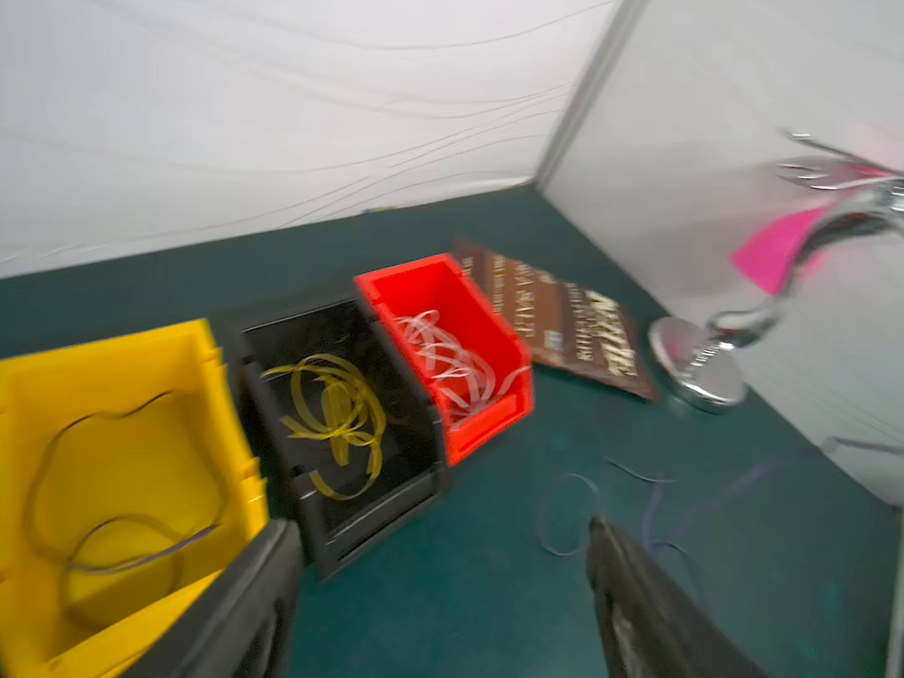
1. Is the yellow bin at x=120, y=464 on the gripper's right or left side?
Left
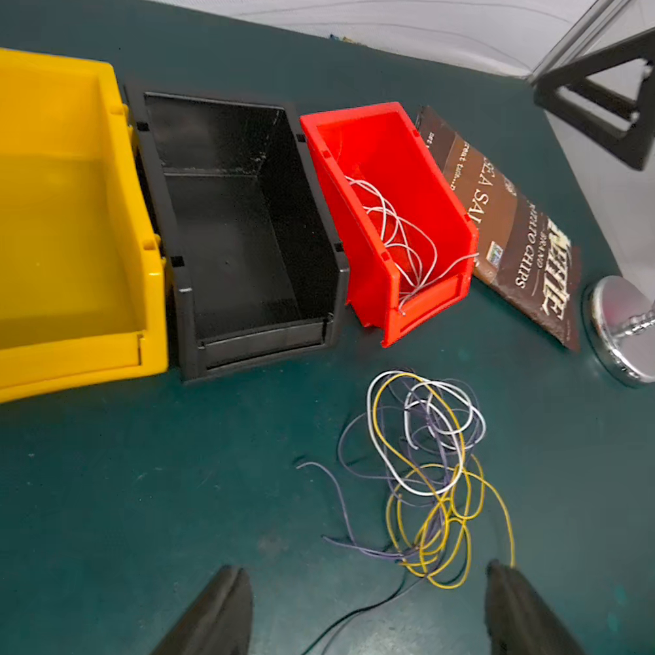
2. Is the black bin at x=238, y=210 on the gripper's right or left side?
Left
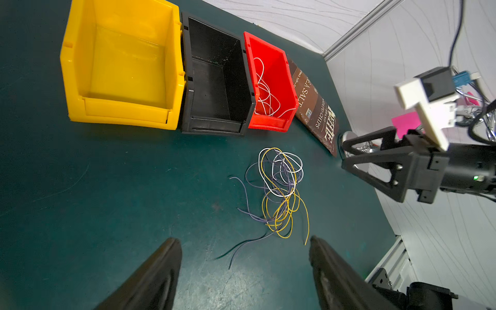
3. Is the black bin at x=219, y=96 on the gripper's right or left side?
Left
